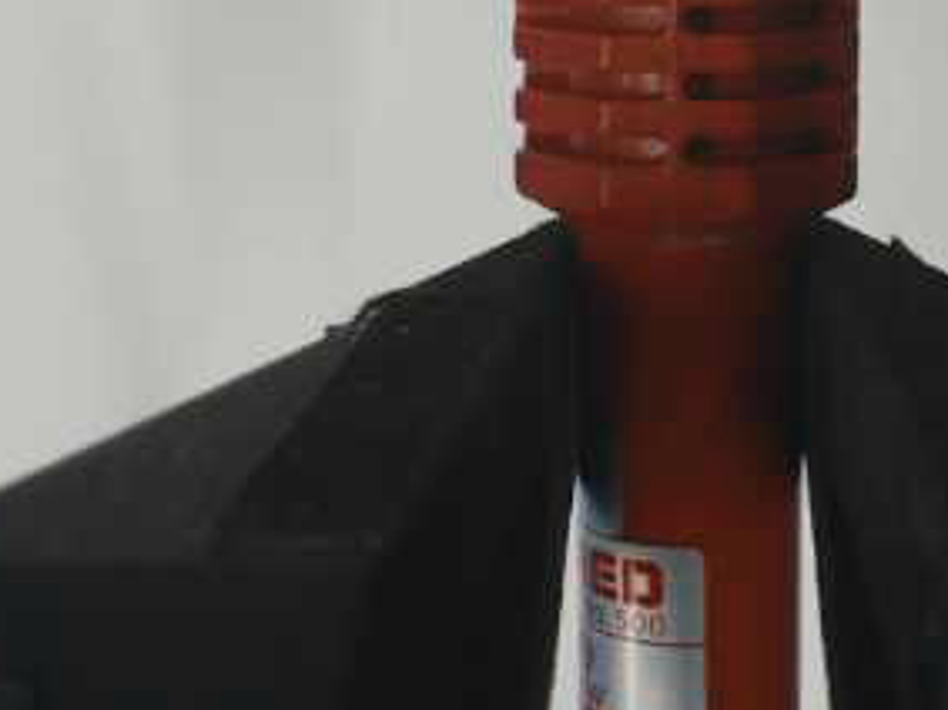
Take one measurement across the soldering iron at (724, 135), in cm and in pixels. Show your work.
Physical span ≈ 2.4 cm
Opposite edges: (520, 135), (855, 135)
Span in the image = 855 − 520 = 335 px
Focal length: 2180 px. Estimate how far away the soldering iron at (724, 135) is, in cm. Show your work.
Distance = focal length × physical span ÷ span in the image = 2180 × 2.4 ÷ 335 = 15.6 cm
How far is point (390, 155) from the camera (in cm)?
24.5
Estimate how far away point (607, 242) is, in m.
0.150
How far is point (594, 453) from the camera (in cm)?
15.3
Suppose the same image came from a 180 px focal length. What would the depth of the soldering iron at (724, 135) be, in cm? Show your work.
Distance = focal length × physical span ÷ span in the image = 180 × 2.4 ÷ 335 = 1.3 cm
